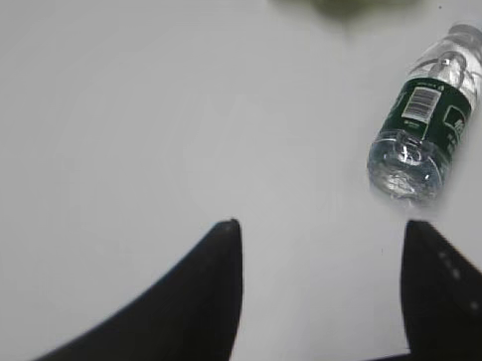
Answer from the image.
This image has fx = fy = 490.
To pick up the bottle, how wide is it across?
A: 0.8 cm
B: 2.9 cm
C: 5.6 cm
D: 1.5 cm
C: 5.6 cm
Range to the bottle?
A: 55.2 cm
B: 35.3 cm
B: 35.3 cm
